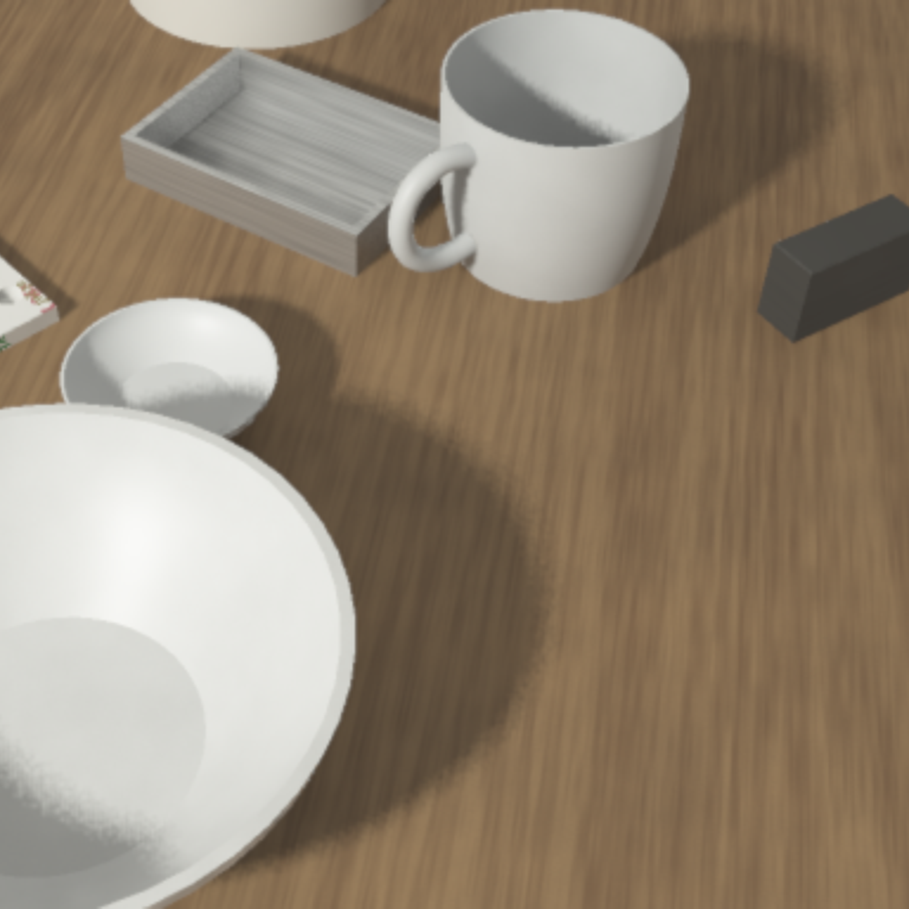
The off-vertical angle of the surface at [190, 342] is 52°.
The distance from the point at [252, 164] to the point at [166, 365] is 13.8 cm.
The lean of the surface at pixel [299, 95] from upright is 1°.
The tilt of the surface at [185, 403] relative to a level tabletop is 0°.
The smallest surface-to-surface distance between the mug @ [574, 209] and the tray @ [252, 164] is 0.9 cm.
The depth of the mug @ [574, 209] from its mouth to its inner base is 8.0 cm.
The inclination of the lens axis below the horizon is 47°.
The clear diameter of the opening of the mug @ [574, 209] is 9.5 cm.
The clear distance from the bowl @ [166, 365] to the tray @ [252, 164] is 6.5 cm.
